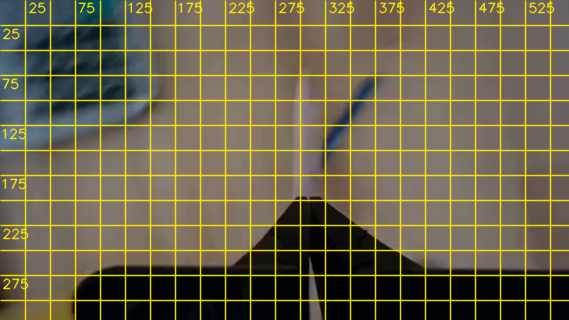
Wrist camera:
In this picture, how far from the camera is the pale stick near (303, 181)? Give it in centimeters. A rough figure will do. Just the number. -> 20
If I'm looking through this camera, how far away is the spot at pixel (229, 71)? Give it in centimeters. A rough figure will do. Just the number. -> 20
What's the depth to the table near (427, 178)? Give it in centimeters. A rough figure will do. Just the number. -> 20
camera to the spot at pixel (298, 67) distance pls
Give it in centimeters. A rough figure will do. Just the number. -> 20
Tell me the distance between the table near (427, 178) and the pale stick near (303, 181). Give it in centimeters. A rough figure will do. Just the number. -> 8
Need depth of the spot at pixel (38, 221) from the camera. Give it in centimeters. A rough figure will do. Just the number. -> 21
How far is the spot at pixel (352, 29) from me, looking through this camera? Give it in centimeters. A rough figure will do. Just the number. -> 20
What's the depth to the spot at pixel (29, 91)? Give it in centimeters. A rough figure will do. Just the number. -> 19
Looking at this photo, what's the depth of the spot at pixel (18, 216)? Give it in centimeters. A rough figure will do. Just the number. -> 21
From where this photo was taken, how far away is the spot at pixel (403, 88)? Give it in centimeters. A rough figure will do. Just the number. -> 20
